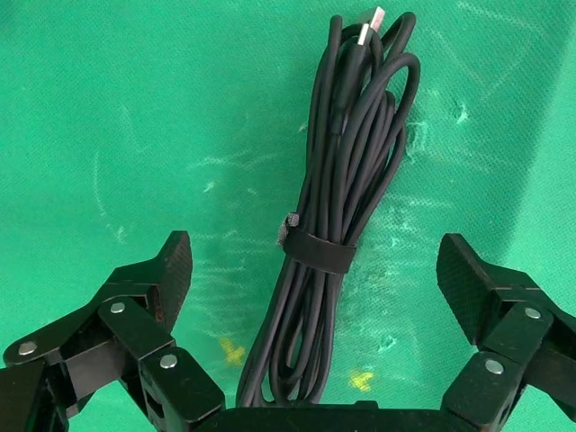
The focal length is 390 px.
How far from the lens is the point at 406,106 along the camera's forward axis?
14.4cm

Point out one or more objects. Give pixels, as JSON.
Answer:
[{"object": "tied black data cable", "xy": [334, 217]}]

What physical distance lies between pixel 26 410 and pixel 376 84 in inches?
5.07

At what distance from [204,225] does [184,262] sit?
3.2cm

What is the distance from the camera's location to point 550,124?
0.503 ft

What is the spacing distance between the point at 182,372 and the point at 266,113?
0.365 feet

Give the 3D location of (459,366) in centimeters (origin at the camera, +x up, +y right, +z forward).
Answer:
(-7.0, 8.0, 17.9)

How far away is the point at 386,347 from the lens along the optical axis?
18.0 cm

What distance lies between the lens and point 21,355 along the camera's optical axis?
89 millimetres

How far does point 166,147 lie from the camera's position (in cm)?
16.9

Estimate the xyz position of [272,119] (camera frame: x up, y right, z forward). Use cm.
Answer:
(4.0, -0.6, 16.3)

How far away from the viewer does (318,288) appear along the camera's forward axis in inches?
5.87

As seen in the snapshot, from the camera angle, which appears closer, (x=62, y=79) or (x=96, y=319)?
(x=96, y=319)

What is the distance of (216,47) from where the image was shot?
159 mm

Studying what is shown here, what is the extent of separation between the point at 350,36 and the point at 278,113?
1.60 inches

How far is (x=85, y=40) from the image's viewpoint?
163 mm
